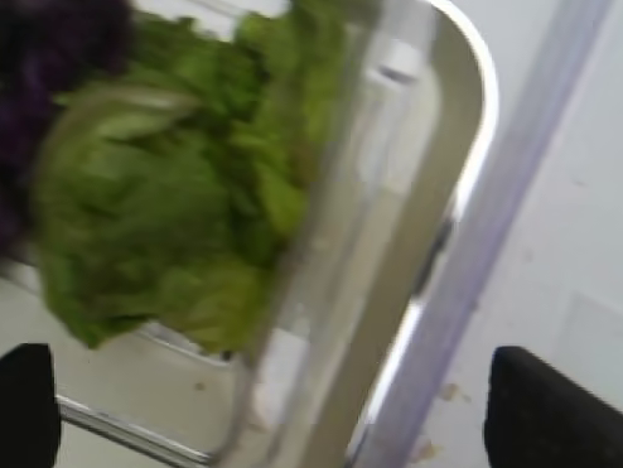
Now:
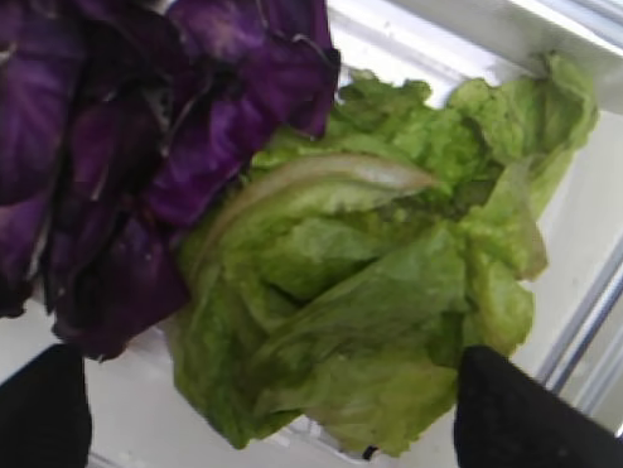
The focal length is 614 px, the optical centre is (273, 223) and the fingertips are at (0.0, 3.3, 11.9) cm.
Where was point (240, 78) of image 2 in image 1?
[38, 29]
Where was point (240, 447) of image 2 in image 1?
[93, 347]
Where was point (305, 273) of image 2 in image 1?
[114, 193]
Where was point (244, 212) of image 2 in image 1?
[54, 145]
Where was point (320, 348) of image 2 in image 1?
[154, 261]
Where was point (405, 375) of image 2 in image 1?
[232, 278]
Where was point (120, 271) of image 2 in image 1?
out of view
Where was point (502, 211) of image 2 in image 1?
[268, 125]
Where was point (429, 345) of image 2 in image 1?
[238, 247]
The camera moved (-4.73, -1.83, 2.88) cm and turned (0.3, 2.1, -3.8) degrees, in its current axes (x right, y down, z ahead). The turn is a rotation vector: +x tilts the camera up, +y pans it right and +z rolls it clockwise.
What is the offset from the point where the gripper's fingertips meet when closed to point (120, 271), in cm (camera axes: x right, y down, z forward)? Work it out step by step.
In image 1: out of view, so can't triangulate
Depth ≈ 15.1 cm
Right of the camera = (x - centre x) × depth / focal length = (120 - 273) × 15.1 / 614 = -3.8 cm
Down from the camera = (y - centre y) × depth / focal length = (271 - 223) × 15.1 / 614 = 1.2 cm
Offset = (right, down, depth) - fingertips = (-3.8, 1.2, 15.1) - (0.0, 3.3, 11.9) = (-3.8, -2.1, 3.2) cm
Would closing now pinch that exact spot? no
